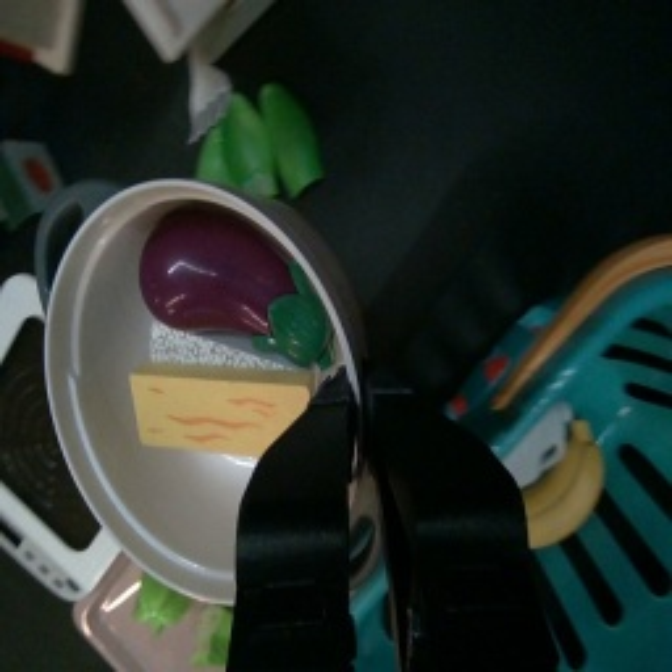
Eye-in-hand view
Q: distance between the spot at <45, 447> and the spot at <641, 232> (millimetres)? approx. 406 millimetres
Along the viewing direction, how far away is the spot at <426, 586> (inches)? approx. 2.8 inches
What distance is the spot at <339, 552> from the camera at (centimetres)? approx. 7.1 centimetres
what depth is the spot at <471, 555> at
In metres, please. approx. 0.071 metres
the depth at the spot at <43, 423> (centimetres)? approx. 28.1 centimetres
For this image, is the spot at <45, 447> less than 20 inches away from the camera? yes
